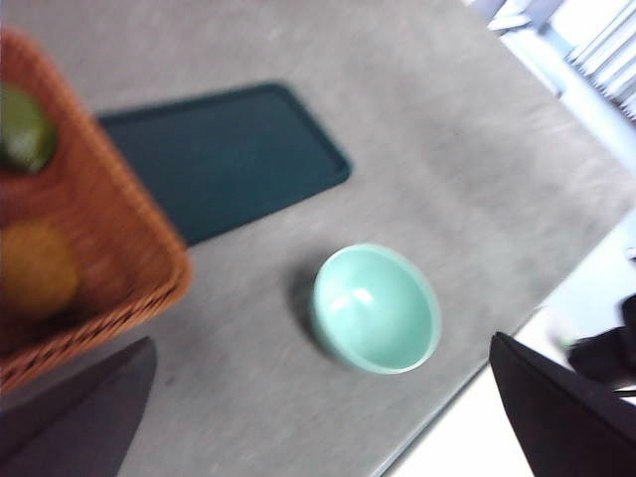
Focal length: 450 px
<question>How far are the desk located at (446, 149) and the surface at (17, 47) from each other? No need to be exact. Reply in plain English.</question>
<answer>As the crow flies, the desk located at (446, 149) to the surface at (17, 47) is 515 millimeters.</answer>
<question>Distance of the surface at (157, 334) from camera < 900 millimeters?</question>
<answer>yes</answer>
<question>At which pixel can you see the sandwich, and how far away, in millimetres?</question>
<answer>I don't see the sandwich anywhere in the frame.</answer>
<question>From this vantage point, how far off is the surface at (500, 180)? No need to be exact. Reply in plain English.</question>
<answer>From where the picture was taken, the surface at (500, 180) is about 668 millimeters away.</answer>
